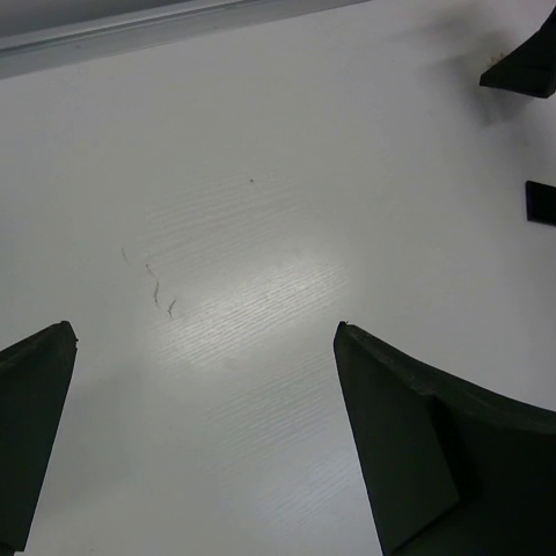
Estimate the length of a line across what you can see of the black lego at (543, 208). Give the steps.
Actual size ≈ 4.8 cm
Opposite edges: (543, 184), (543, 224)
Size in the image = 224 - 184 = 40 px
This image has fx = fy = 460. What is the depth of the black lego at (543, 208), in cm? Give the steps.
Distance = focal length * actual size / size in the image = 460 * 4.8 / 40 = 55.2 cm
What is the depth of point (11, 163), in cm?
36.8
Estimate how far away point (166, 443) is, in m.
0.359
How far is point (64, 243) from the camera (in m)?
0.368
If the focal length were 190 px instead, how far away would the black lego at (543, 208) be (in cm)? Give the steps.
Distance = focal length * actual size / size in the image = 190 * 4.8 / 40 = 22.8 cm
